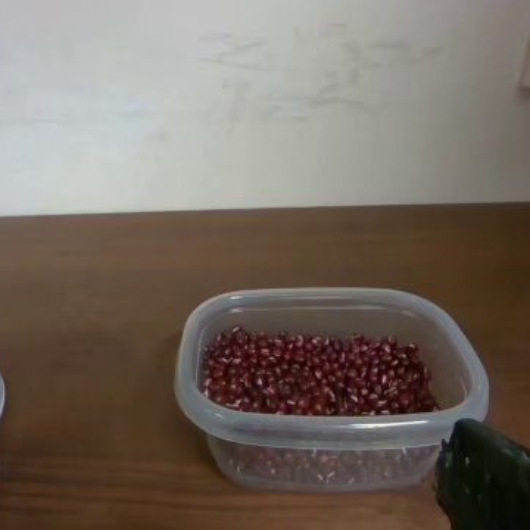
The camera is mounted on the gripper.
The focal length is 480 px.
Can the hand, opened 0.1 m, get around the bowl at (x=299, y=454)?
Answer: No.
